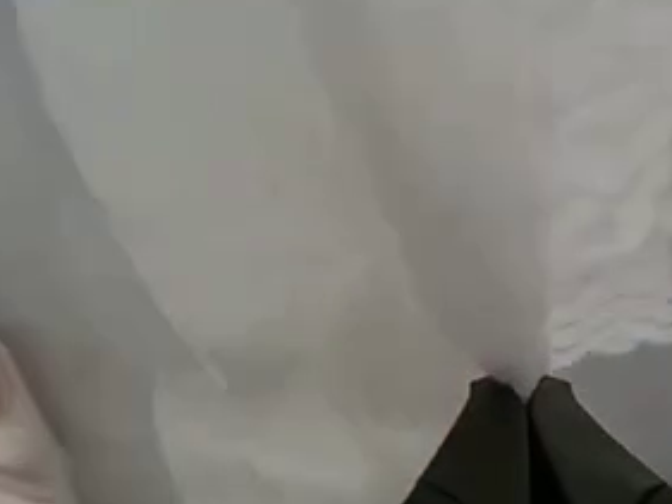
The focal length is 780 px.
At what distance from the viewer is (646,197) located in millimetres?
190

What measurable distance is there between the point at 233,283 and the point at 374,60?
67mm

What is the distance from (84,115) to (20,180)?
2.2cm

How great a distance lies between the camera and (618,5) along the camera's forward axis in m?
0.16

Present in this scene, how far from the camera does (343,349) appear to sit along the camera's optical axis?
0.21 meters

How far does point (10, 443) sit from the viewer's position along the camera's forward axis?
20.2 centimetres

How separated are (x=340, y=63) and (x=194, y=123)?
34mm

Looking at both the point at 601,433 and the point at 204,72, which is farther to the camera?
the point at 204,72

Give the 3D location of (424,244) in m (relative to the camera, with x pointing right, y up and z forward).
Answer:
(0.023, 0.002, 0.195)

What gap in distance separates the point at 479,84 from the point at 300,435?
0.392ft

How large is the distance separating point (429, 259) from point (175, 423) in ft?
0.29

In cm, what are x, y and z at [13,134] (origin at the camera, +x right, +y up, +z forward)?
(-6.6, 2.4, 17.2)

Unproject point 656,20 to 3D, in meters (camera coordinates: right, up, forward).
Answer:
(0.071, 0.051, 0.163)

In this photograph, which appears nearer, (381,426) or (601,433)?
(601,433)

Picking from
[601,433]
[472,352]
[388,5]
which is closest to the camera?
[601,433]

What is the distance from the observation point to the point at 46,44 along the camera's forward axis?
0.16m

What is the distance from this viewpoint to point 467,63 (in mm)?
167

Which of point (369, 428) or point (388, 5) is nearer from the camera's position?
point (388, 5)

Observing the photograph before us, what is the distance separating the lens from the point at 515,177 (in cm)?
18.5

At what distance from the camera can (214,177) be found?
0.18m

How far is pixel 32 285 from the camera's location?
0.643ft

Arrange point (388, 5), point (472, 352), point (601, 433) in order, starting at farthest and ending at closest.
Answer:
point (472, 352) > point (388, 5) > point (601, 433)

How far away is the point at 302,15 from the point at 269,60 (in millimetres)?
12
